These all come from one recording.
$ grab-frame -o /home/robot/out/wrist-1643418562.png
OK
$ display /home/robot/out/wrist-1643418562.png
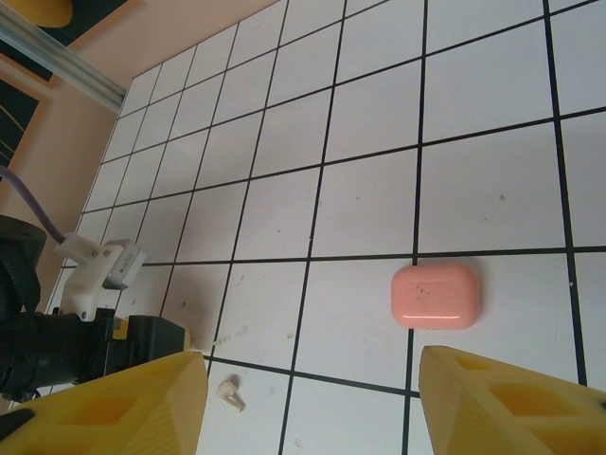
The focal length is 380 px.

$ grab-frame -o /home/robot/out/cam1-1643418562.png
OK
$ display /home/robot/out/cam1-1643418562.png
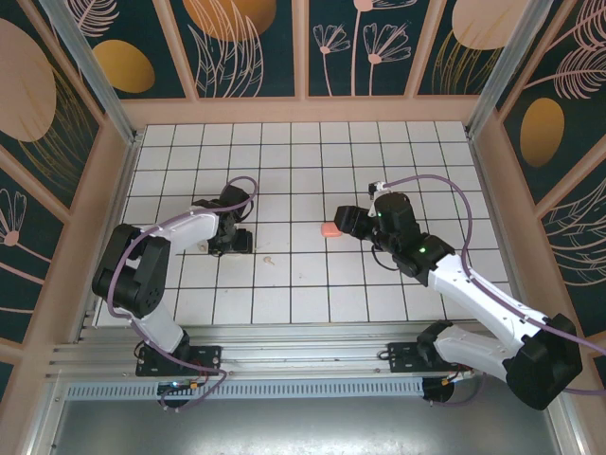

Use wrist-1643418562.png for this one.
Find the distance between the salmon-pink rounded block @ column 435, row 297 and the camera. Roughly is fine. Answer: Around 250mm.
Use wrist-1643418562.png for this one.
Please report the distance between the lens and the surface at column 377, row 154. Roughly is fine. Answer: Around 346mm.
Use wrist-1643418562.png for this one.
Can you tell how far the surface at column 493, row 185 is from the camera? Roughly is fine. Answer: Around 277mm.
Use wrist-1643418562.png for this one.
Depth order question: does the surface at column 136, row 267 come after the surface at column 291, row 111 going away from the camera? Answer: No.
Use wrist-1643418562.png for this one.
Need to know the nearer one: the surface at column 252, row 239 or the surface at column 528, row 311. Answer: The surface at column 528, row 311.
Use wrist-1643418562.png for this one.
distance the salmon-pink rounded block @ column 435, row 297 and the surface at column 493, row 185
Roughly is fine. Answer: Around 98mm.
